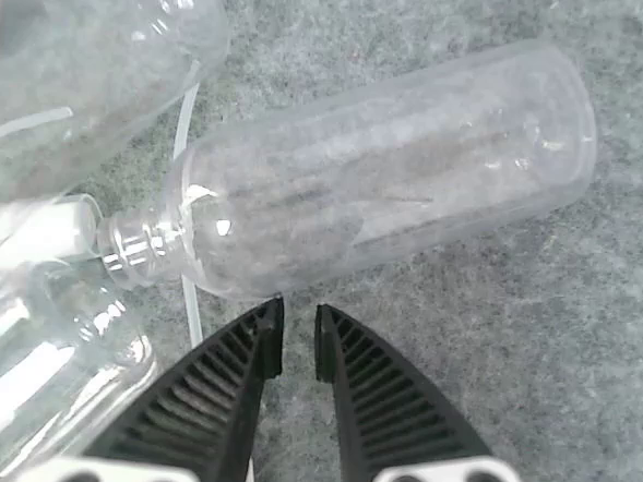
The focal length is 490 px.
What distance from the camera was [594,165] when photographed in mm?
145

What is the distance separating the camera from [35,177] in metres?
0.14

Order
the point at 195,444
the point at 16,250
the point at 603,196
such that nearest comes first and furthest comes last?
the point at 195,444 < the point at 16,250 < the point at 603,196

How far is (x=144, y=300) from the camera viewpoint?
0.454 ft

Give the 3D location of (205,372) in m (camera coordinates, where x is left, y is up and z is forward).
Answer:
(0.024, -0.027, 0.102)

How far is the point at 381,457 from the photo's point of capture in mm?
83

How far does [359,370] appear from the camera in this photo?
10.8cm

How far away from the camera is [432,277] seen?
14.1cm

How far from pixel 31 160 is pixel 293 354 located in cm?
9.3

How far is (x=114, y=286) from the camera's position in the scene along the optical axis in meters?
0.14

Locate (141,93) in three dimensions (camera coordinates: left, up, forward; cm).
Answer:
(5.3, 4.3, 14.6)

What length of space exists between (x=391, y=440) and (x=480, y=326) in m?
0.06

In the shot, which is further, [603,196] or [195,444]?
[603,196]

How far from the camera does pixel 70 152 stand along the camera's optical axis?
0.470 feet

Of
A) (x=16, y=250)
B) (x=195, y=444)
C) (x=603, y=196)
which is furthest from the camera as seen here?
(x=603, y=196)

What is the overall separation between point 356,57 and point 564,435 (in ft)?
0.41

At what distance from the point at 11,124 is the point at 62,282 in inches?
1.97

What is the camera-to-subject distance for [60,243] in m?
0.13

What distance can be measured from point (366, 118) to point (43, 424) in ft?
0.40

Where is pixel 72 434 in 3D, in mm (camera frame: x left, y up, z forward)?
(66, -51, 133)

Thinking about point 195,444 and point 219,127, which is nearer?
point 195,444

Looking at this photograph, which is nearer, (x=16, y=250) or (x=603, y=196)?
(x=16, y=250)

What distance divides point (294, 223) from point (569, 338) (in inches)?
3.31
